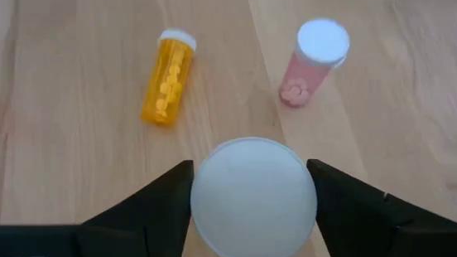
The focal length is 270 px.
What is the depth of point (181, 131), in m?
0.18
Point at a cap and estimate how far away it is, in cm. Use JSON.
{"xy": [253, 201], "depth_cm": 9.3}
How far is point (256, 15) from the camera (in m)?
0.21
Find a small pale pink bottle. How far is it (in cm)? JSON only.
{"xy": [322, 45], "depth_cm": 13.3}
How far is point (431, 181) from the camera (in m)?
0.17
